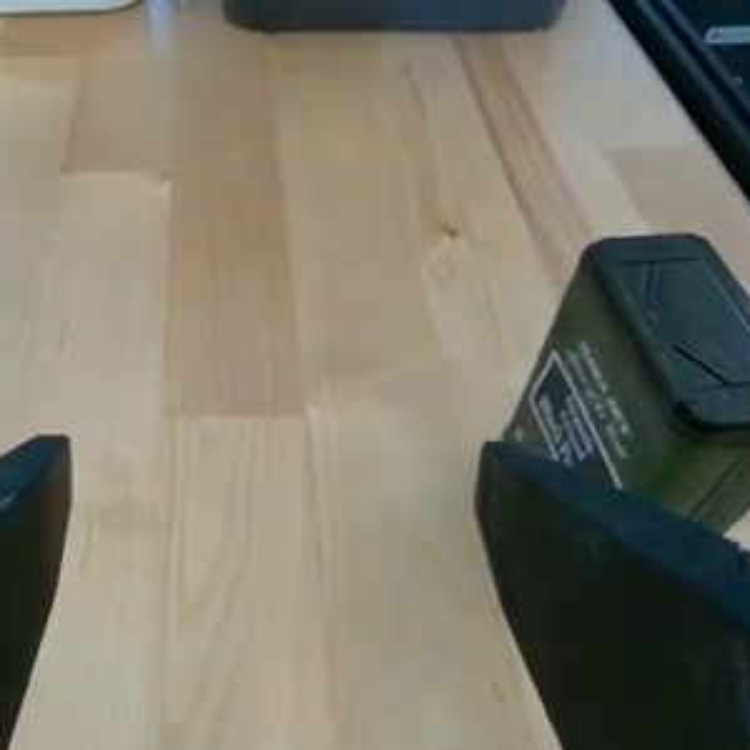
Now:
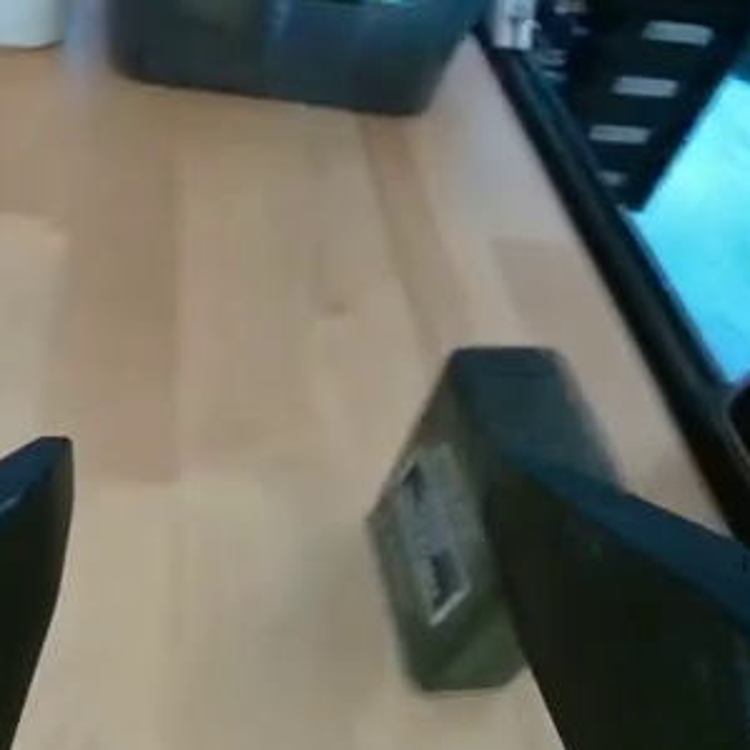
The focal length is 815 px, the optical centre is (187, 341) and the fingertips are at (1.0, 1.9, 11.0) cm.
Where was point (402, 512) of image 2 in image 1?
[542, 420]
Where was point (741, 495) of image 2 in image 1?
out of view
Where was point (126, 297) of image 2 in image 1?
[235, 238]
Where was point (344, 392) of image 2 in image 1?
[465, 312]
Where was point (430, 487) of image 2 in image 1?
[569, 391]
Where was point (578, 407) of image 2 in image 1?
[732, 292]
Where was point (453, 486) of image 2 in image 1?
[597, 384]
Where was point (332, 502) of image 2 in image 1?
[464, 418]
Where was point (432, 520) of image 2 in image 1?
[575, 424]
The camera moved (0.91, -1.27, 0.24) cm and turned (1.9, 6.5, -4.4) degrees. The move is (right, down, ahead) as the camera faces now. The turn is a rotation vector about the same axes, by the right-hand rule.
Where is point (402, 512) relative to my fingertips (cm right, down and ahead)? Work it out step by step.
In image 1: (542, 420)
Lens distortion: small
Without the rotation = (542, 420) rotated by (-1.9, -6.5, 4.4) degrees = (430, 466)
Shift in y = 466 - 512 = -46 px
Pixels from centre = 466 - 341 = 125 px
Depth = (focal length * move down - pixels from centre * move ahead) / shift = (815 * (-1.27) - 125 * 0.24) / (-46) = (-1035.05 - 30) / (-46) = -1065.05 / (-46) = 23.2 cm
Right of the camera = (x - centre x) * depth / focal length = (402 - 187) * 23.2 / 815 = 6.1 cm
Down from the camera = (y - centre y) * depth / focal length = (512 - 341) * 23.2 / 815 = 4.9 cm
Offset = (right, down, depth) - fingertips = (6.1, 4.9, 23.2) - (1.0, 1.9, 11.0) = (5.1, 3.0, 12.2) cm
Would closing now pinch that exact spot? no
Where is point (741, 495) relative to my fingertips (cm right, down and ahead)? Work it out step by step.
In image 1: out of view, so can't triangulate
Depth by eye ≈ 27.9 cm
Right of the camera ≈ 19.2 cm
Down from the camera ≈ 5.4 cm
Offset = (right, down, depth) - fingertips = (19.2, 5.4, 27.9) - (1.0, 1.9, 11.0) = (18.2, 3.5, 16.9) cm
Would closing now pinch that exact spot? no
